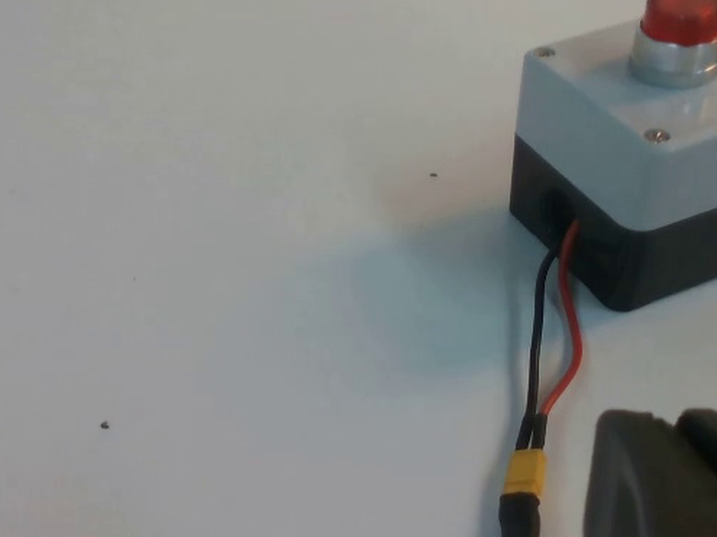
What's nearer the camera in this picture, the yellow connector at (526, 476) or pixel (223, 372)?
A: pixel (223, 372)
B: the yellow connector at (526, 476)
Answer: B
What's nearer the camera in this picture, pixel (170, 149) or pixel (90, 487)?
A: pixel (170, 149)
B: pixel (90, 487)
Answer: B
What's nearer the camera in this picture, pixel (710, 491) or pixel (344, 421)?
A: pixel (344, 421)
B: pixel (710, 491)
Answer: B
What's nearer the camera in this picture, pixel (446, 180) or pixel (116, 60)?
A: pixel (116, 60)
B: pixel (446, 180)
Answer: B
